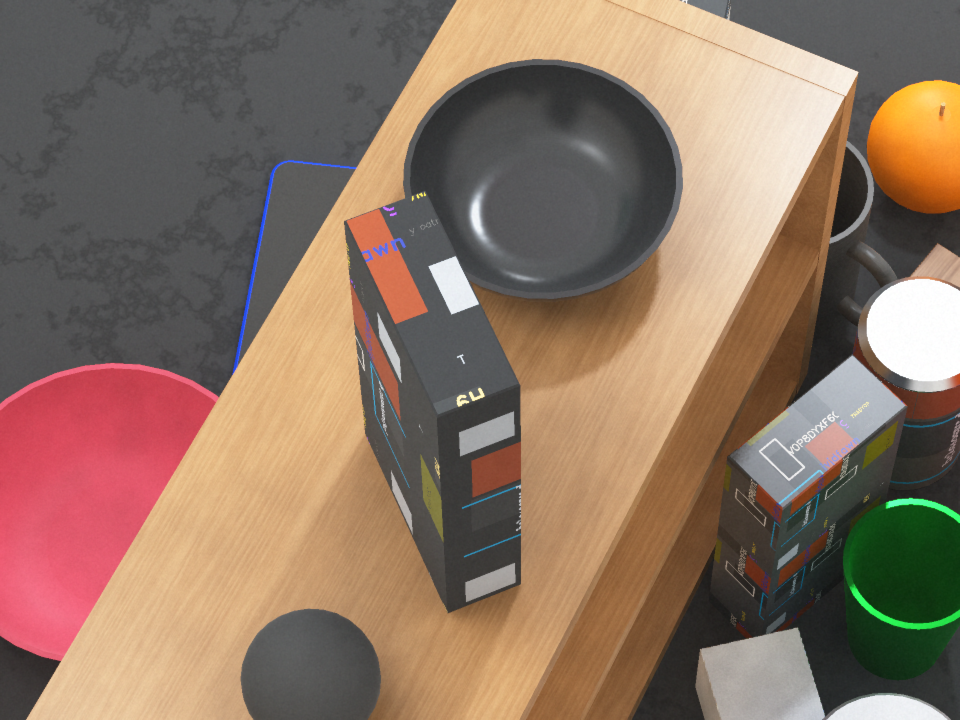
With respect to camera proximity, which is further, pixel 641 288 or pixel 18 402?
pixel 18 402

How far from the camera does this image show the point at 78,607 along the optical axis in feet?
5.404

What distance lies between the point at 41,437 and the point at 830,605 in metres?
0.424

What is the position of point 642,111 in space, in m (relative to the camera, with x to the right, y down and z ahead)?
(0.072, -0.110, 1.403)

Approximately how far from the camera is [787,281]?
1.559 m

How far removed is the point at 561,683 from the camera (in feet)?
4.795

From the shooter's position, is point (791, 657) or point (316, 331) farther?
point (791, 657)

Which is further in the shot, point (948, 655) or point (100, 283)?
point (100, 283)

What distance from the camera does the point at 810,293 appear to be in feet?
5.271

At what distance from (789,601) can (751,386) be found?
0.435 feet

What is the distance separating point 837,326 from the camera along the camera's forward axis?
1.723 meters

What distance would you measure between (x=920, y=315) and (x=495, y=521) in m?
0.398

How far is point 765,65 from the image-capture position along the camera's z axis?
145.1 centimetres

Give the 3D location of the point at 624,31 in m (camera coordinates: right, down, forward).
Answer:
(0.067, -0.152, 1.460)

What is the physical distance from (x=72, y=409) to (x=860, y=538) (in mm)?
422

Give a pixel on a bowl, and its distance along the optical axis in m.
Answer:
(547, 178), 1.419 m

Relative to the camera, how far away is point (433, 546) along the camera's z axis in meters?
1.292

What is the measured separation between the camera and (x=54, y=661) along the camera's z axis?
1.638 metres
